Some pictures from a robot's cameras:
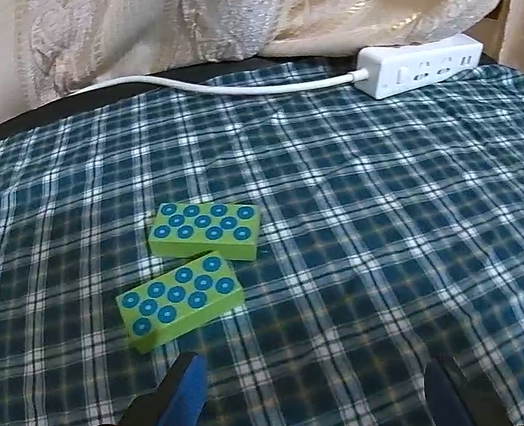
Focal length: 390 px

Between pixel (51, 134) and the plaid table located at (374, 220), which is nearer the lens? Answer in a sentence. The plaid table located at (374, 220) is nearer.
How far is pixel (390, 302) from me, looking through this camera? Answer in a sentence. The camera is 7.4 inches from pixel (390, 302).
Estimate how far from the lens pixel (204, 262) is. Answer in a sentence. That's 7.6 inches.
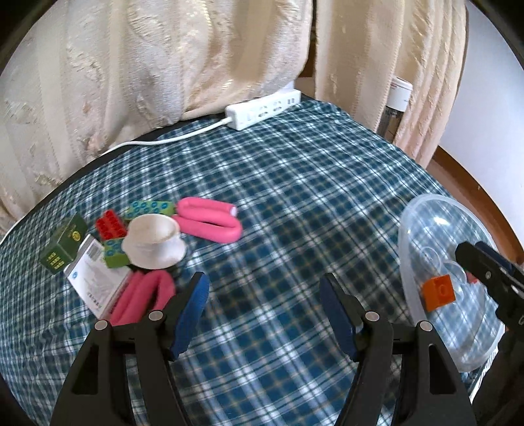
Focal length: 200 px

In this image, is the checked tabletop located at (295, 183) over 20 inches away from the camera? No
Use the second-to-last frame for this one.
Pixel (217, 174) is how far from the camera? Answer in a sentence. The depth is 10.4 inches.
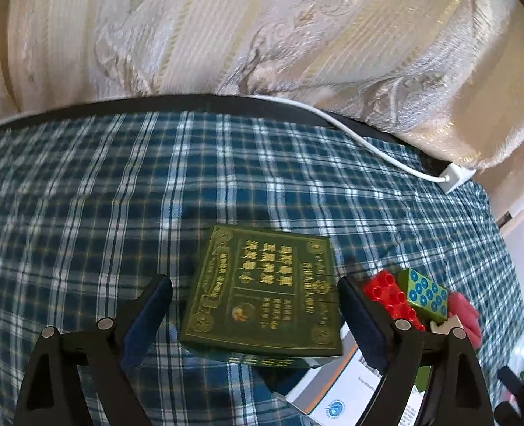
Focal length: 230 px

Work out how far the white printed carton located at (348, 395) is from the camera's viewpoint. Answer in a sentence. It's 3.3 inches away.
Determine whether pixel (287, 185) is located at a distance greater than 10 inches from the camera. No
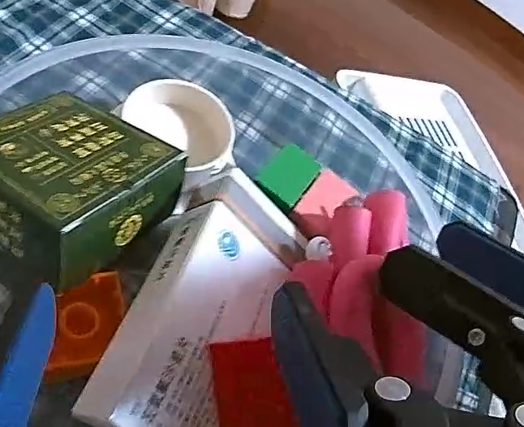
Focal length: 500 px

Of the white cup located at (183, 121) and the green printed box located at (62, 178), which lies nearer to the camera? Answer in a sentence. The green printed box sits closer.
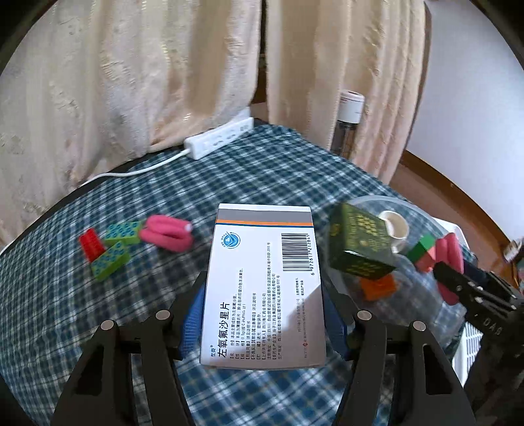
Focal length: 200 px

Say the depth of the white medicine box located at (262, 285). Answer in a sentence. It's roughly 4.0 inches from the lens.
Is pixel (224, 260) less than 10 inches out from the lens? Yes
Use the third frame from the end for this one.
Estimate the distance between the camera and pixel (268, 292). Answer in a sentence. It's roughly 3.7 inches from the lens.
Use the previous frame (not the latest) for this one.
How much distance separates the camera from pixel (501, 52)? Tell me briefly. About 89.9 inches.
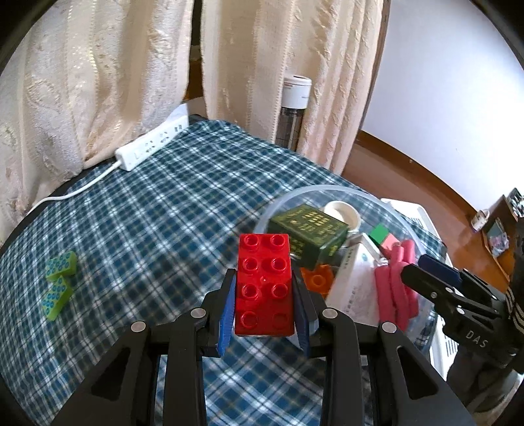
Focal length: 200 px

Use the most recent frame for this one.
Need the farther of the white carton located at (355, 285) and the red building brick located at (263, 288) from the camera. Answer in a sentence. The white carton is the more distant one.
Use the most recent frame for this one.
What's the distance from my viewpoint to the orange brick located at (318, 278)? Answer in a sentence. The orange brick located at (318, 278) sits about 7.4 inches away.
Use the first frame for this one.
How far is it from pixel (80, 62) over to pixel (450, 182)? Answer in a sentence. It's about 13.9 inches.
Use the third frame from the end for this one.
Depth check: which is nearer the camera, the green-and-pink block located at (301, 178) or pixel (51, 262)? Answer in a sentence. The closer one is pixel (51, 262).
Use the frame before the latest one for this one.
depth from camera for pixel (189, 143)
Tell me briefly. Roughly 14.2 inches from the viewpoint.
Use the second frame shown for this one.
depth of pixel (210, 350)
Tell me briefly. Looks like 5.4 inches.
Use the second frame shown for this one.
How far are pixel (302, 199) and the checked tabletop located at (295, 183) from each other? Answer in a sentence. My estimate is 1.1 inches.
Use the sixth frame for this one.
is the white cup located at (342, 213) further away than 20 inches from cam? No
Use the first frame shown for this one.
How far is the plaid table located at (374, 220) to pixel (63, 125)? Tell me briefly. Somewhere around 11.7 inches.
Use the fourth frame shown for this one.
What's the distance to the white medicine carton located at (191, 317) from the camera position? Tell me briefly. 5.8 inches from the camera.
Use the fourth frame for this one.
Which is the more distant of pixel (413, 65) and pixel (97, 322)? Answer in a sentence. The farther one is pixel (413, 65).
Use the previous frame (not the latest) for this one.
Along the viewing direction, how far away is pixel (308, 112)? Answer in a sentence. I'd estimate 20.0 inches.
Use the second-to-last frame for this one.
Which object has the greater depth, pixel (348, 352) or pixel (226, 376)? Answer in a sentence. That would be pixel (226, 376).
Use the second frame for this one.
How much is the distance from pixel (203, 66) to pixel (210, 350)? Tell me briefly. Around 17.0 inches.
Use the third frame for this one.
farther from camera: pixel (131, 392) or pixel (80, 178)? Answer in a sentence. The farther one is pixel (80, 178).
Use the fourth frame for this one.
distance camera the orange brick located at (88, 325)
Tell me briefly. Maybe 6.2 inches.
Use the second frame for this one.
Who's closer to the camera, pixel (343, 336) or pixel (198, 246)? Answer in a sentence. The nearer one is pixel (343, 336).
